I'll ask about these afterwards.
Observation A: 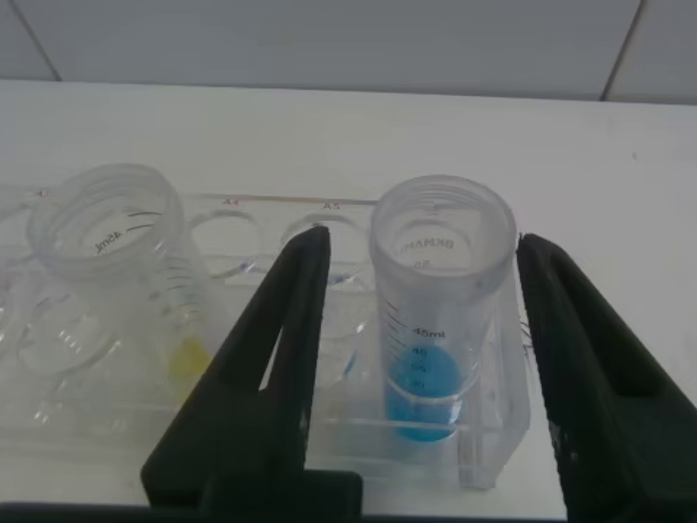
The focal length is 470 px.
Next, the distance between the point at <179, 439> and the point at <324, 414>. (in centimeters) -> That's roughly 12.0 centimetres.
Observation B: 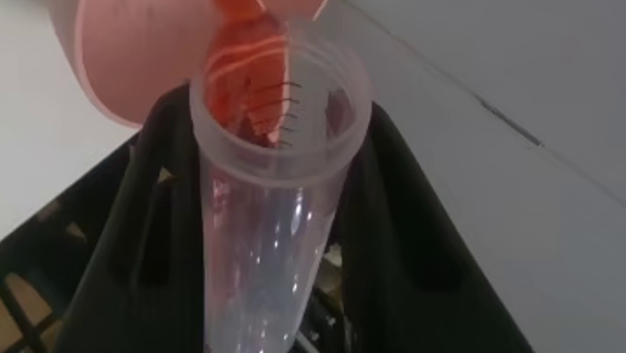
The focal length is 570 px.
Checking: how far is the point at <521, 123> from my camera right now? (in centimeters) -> Somewhere near 38.5 centimetres.
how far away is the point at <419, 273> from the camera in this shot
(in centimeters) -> Estimated at 8.6 centimetres.
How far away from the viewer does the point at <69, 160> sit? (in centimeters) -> Maybe 34.2 centimetres.
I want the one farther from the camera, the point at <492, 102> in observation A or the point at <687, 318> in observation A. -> The point at <492, 102> in observation A is further away.
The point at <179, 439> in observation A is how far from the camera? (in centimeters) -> Maybe 7.9 centimetres.
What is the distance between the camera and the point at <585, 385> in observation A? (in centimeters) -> About 8.4 centimetres.
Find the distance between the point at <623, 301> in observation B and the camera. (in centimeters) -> It's 43.7 centimetres away.
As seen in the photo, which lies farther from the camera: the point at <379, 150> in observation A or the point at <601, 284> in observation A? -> The point at <379, 150> in observation A is the more distant one.
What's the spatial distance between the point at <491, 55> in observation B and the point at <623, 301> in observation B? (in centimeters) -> Just about 20.4 centimetres.
